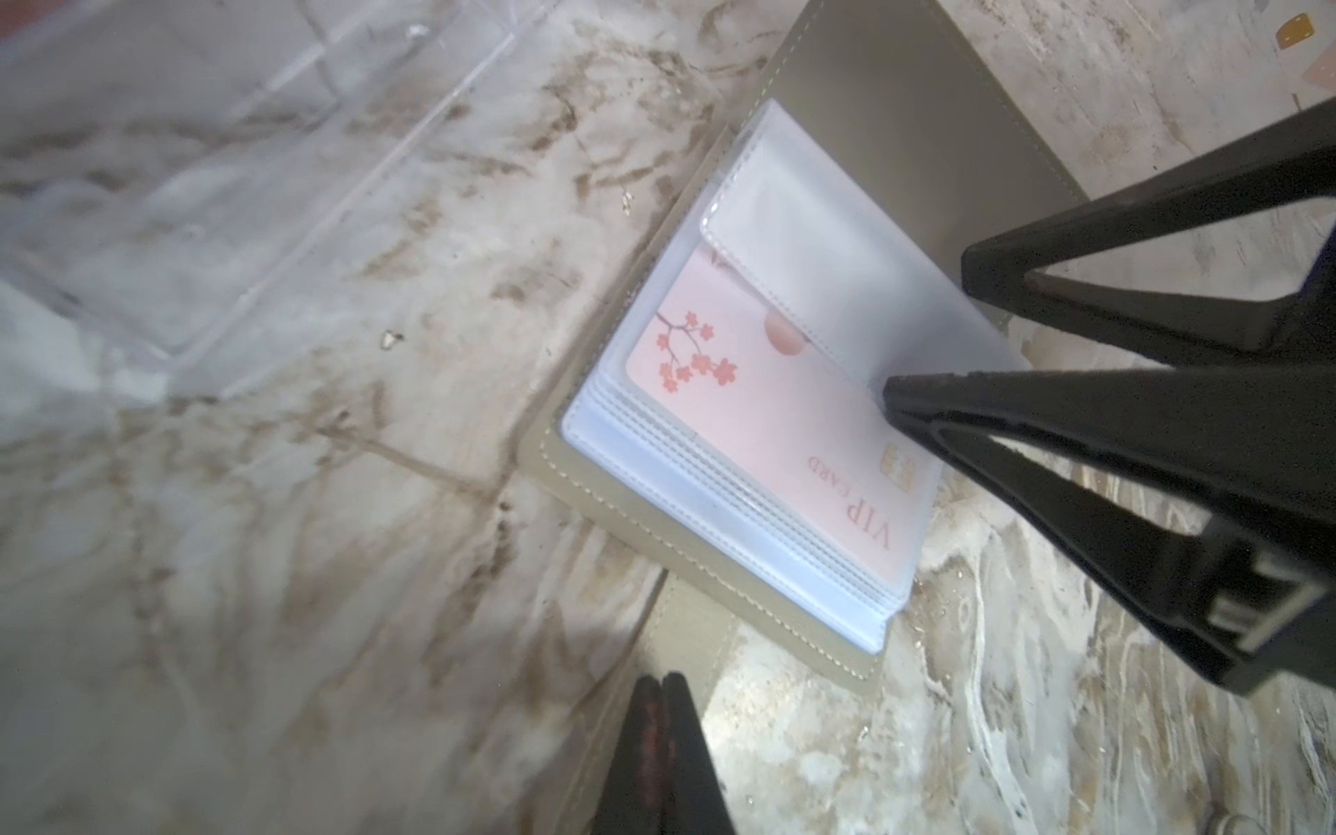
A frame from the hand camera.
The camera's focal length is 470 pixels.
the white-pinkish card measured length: 9 cm.
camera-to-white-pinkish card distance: 11 cm.
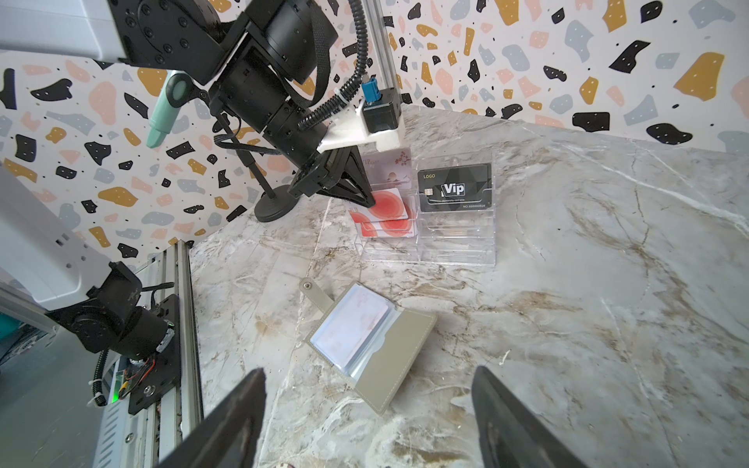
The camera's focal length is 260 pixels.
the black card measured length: 9 cm.
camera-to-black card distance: 32 cm.
